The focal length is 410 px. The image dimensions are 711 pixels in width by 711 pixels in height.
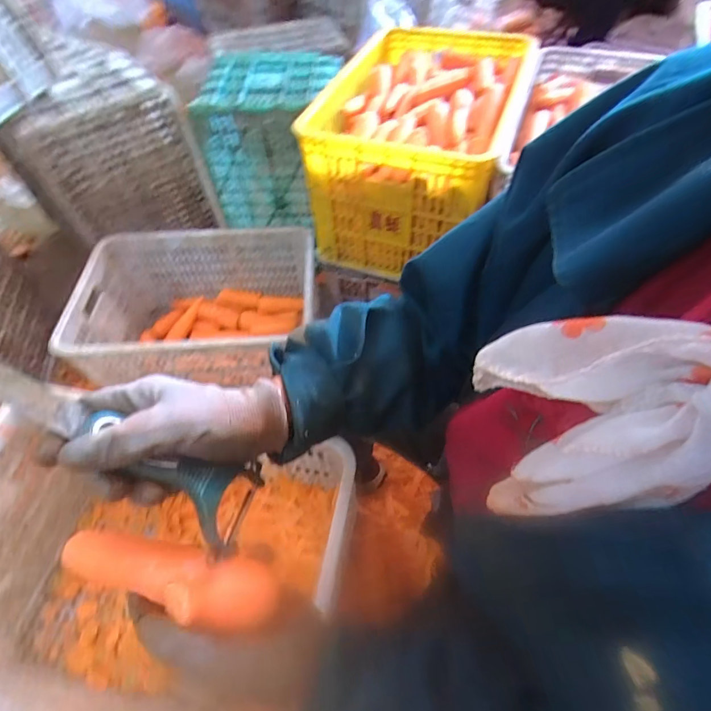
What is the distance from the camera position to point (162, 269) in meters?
1.11

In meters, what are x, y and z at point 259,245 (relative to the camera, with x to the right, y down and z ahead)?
(-0.251, -0.289, 1.065)

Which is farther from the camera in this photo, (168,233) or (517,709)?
(168,233)

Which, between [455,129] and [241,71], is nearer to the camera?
[455,129]

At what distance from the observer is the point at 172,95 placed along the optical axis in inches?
41.01

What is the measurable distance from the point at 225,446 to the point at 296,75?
3.324ft

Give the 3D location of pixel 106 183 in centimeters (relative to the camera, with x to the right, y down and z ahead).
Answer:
(-65.8, -45.5, 107.5)

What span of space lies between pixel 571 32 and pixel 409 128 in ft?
6.04

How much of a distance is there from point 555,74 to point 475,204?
0.47m

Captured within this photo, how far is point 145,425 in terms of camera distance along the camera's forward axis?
0.790ft

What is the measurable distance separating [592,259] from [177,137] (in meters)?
1.20

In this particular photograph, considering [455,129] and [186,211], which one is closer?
[455,129]

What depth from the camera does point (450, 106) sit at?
2.675ft

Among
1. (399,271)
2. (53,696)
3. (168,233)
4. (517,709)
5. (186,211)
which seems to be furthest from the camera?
(186,211)

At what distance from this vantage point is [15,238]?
1531 mm

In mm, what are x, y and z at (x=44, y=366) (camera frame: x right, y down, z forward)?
(-832, 28, 1088)

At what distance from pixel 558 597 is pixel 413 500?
0.67 meters

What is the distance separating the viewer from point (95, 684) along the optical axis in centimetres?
67.7

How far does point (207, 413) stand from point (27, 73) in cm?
120.3

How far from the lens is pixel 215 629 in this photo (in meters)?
0.26

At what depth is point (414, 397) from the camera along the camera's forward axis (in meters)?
0.35

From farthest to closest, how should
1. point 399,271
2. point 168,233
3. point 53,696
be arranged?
point 168,233, point 399,271, point 53,696

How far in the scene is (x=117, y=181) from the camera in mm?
1089
